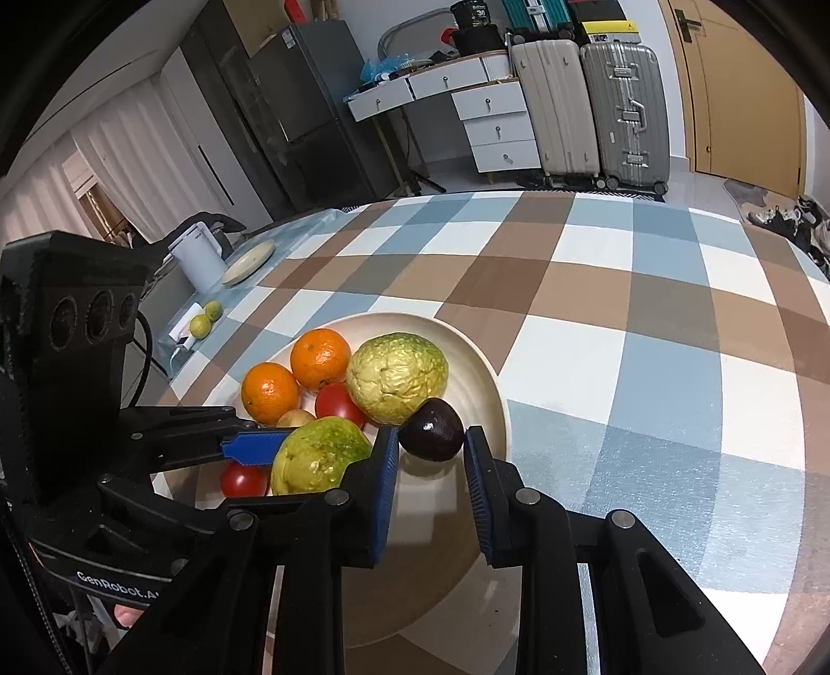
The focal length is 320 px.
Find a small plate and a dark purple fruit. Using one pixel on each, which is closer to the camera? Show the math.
Small plate: pixel (249, 262), depth ≈ 77.5 cm
Dark purple fruit: pixel (431, 429), depth ≈ 11.9 cm
Compare the depths: 11.9 < 77.5
Closer: dark purple fruit
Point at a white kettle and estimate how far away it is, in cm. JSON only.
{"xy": [200, 254], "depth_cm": 84.2}
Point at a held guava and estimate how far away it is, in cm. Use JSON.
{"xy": [319, 457], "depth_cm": 11.1}
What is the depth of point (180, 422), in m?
0.13
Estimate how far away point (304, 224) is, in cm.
89.6
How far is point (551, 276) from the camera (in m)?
0.22
